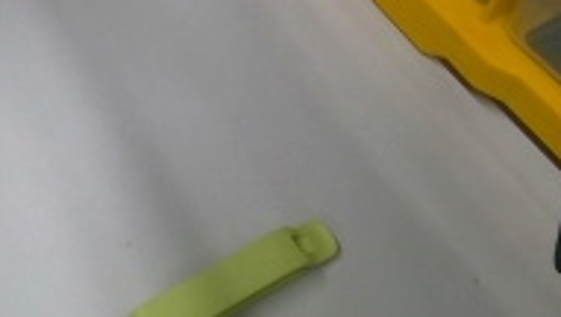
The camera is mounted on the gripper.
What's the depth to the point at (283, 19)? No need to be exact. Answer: 25 cm
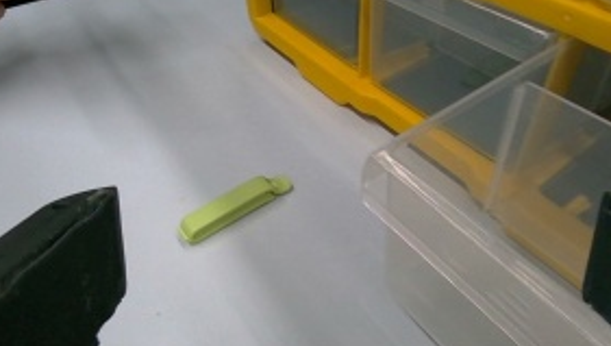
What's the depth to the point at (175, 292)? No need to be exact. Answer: 23 cm
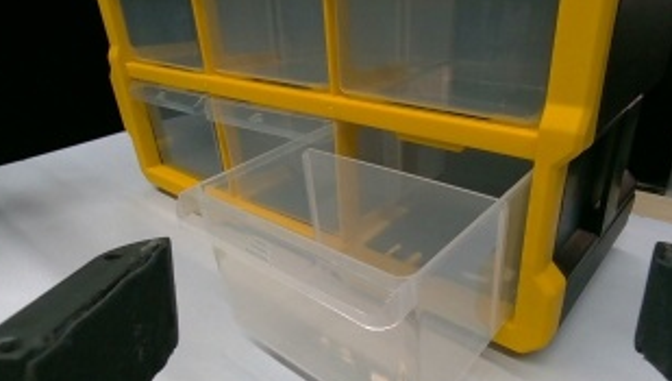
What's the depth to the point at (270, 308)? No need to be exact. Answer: 21 cm
